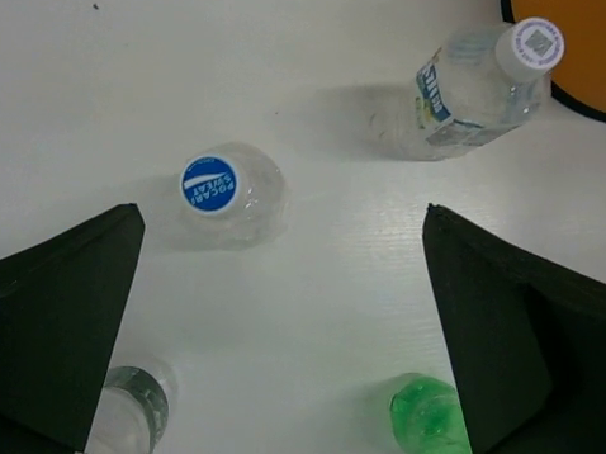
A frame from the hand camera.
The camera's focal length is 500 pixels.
Scanning this photo from top to bottom, which of the green bottle near <429, 429> or the white plastic cap near <530, 48> do you reach last?
a) the white plastic cap
b) the green bottle
b
Which direction, right or left from the camera's perspective, does the green bottle near <429, 429> travel if someone pushes it directly toward the white plastic cap near <530, 48>?
a) left
b) right
b
Suppose someone rolled the green bottle near <429, 429> directly at the white plastic cap near <530, 48>. Would it head toward the left or right of the photo?
a) left
b) right
b
